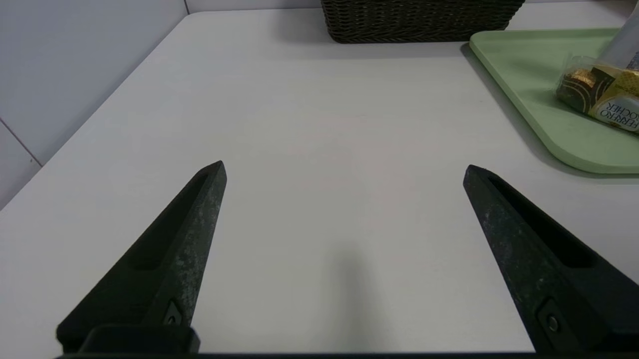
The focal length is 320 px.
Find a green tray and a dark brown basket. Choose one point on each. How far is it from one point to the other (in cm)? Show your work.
Green tray: pixel (522, 56), depth ~ 38.5 cm
Dark brown basket: pixel (362, 20), depth ~ 40.7 cm
Gap across the image ~ 19.8 cm
Depth gap = 40.7 - 38.5 = 2.2 cm
Distance = sqrt(gap across the image**2 + depth gap**2) = sqrt(19.8**2 + 2.2**2) = 19.9 cm
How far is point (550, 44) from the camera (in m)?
0.408
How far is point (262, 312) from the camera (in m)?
0.177
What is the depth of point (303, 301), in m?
0.180
